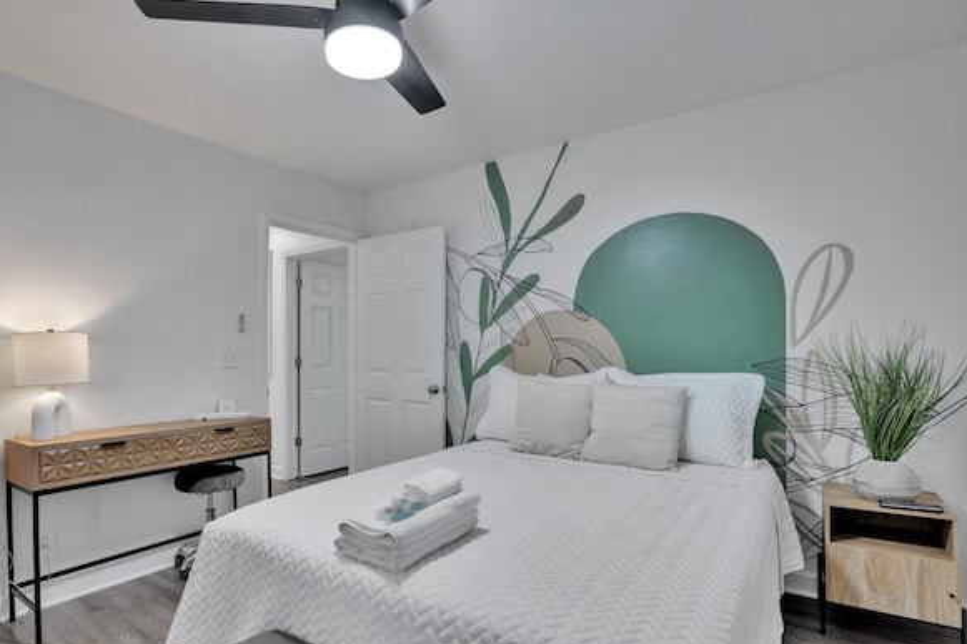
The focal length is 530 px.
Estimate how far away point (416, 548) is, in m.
1.349
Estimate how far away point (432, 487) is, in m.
1.617
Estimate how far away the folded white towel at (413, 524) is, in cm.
137.0
